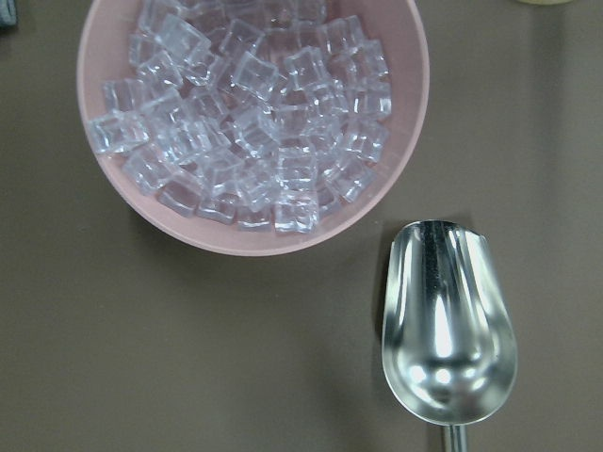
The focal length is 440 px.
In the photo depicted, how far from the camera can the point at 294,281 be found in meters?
0.354

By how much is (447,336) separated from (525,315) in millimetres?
80

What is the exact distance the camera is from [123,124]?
0.267 m

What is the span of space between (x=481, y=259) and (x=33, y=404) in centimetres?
38.7

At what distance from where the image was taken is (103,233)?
1.159 ft

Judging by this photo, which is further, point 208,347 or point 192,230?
point 208,347

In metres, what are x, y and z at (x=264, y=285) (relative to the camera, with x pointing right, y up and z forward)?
(-0.031, -0.050, 0.355)

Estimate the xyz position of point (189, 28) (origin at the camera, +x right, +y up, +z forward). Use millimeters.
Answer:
(-72, 125, 278)

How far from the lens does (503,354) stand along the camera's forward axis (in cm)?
32.4

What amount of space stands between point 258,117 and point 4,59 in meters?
0.220

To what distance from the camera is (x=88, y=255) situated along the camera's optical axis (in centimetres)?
35.5

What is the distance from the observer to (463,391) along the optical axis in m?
0.324

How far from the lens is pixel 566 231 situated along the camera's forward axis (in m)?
0.347

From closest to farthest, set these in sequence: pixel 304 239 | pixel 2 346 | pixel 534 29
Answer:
pixel 304 239, pixel 534 29, pixel 2 346

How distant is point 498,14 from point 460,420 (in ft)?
1.004

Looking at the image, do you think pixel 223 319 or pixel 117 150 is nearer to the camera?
pixel 117 150

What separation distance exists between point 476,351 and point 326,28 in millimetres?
255

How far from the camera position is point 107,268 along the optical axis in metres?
0.356

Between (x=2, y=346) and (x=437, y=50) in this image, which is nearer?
(x=437, y=50)

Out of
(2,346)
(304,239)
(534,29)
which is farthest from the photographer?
(2,346)

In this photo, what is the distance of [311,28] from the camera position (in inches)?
11.30

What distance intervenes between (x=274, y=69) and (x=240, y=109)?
0.035 meters

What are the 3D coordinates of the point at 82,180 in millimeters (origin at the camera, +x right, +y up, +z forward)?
(-177, 36, 349)
